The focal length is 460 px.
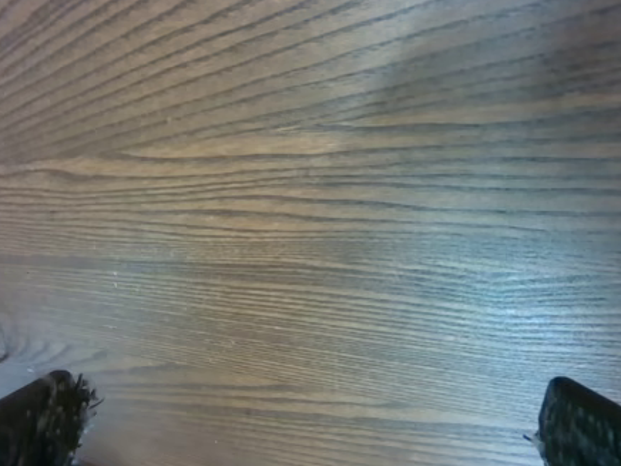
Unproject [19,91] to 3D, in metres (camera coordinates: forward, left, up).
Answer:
(0.279, 0.175, 0.085)

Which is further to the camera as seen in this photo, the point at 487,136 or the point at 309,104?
the point at 309,104

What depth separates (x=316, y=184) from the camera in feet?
0.716

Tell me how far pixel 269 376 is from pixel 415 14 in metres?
0.231

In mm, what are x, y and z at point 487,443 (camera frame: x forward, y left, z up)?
(249, -97, -115)

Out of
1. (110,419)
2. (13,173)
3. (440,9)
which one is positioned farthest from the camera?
(110,419)

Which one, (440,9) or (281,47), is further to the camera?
(281,47)

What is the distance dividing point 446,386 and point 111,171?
0.741 ft

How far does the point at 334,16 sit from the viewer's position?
0.179 metres

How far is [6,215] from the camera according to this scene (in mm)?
352

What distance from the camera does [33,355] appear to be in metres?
0.453

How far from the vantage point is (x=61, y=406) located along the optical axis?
3.38 inches

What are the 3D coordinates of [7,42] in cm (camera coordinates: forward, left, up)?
(26.4, 17.2, 10.9)

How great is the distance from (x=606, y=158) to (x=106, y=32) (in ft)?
0.754

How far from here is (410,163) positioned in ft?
0.633

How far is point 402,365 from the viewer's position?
24.9cm

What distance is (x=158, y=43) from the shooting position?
0.219 metres

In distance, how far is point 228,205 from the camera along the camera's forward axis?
24.9 centimetres

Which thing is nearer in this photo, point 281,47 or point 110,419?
point 281,47

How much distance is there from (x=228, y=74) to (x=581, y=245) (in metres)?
0.166

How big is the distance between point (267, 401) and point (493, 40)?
0.260 metres

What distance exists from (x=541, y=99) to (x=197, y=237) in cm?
19.1

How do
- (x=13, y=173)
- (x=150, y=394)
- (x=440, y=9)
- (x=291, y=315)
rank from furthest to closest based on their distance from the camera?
(x=150, y=394), (x=13, y=173), (x=291, y=315), (x=440, y=9)
